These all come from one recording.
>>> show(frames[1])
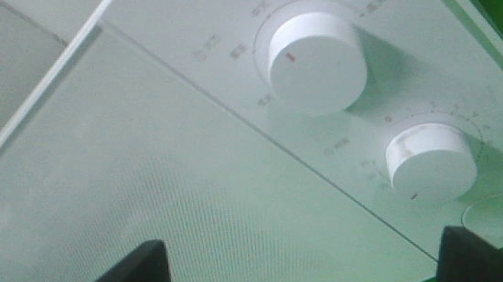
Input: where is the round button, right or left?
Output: right
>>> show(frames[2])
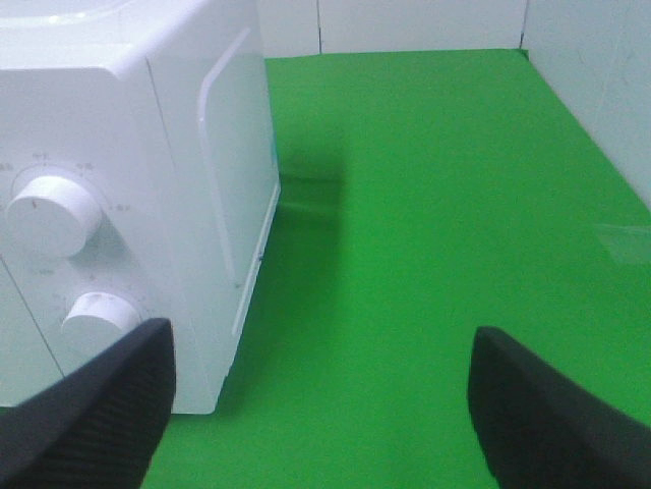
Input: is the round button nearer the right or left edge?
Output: left
